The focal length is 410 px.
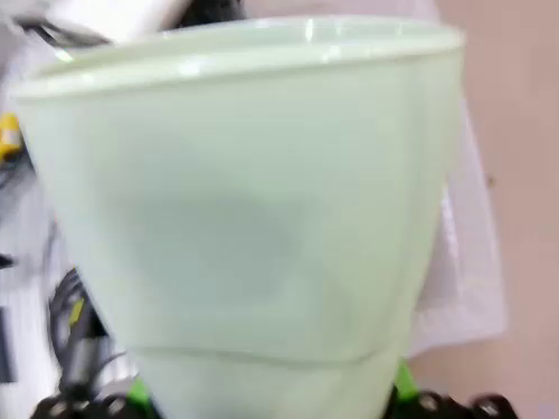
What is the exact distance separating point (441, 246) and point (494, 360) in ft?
0.369

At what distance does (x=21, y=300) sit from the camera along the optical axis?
62.0 centimetres

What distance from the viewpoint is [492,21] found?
0.358 metres

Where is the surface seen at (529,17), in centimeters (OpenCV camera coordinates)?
(27.3, -21.1, 34.7)

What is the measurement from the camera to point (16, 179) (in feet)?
2.220

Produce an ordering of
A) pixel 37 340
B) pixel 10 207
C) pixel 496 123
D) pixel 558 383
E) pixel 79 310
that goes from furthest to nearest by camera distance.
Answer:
pixel 10 207 > pixel 37 340 > pixel 79 310 > pixel 496 123 > pixel 558 383

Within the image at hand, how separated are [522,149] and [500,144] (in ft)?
0.075

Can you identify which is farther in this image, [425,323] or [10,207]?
[10,207]

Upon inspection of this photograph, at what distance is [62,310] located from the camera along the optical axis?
0.569 m

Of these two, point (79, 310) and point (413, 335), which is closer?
point (413, 335)

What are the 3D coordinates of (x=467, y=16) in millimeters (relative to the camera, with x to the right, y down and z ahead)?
(202, -208, 367)

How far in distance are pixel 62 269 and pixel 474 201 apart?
611 mm

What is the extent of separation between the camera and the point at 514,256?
1.018 ft

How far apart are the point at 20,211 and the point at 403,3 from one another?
2.346 ft

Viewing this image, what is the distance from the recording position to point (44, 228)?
24.85 inches

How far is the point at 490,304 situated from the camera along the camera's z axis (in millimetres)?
308

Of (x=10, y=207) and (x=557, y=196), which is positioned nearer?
(x=557, y=196)

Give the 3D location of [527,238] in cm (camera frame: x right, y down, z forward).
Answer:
(21.8, 2.4, 31.0)

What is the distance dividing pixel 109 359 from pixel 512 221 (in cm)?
56.6

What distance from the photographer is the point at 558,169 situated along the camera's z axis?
31.2 centimetres

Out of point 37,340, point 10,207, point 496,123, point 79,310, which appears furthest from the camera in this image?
point 10,207

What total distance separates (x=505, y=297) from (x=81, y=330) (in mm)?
536

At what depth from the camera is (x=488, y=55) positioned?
0.353 meters
